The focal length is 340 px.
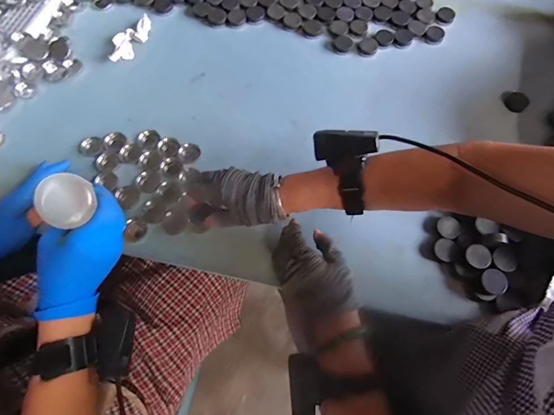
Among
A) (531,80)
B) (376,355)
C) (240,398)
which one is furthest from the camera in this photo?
(240,398)

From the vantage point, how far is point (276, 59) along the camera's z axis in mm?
590

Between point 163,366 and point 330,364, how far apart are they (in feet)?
0.791

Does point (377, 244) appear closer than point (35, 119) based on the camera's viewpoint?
Yes

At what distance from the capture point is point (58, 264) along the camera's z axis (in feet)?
1.231

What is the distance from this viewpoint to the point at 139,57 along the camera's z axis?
0.613m

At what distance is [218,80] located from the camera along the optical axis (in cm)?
60.5

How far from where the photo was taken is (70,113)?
58.7 centimetres

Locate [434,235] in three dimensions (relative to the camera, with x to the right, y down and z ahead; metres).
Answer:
(0.225, 0.041, 0.476)

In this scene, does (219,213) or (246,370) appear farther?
(246,370)

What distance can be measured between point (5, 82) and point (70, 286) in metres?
0.420

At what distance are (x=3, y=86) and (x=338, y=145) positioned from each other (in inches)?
22.77

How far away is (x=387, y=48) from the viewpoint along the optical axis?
0.602 meters

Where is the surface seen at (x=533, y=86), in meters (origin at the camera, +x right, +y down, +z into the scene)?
(0.430, -0.203, 0.553)

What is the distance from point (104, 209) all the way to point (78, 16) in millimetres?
477

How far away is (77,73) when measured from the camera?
1.979 feet

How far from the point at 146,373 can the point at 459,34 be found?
75.8 centimetres

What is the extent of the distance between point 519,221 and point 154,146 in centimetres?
49.4

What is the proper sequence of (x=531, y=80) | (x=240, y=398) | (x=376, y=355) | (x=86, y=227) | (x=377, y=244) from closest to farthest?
1. (x=86, y=227)
2. (x=376, y=355)
3. (x=377, y=244)
4. (x=531, y=80)
5. (x=240, y=398)

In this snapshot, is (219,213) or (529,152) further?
(219,213)

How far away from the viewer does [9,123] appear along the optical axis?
57.3 centimetres

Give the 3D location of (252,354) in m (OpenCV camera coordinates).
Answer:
(-0.076, 0.466, 1.082)

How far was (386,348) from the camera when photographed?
0.419m
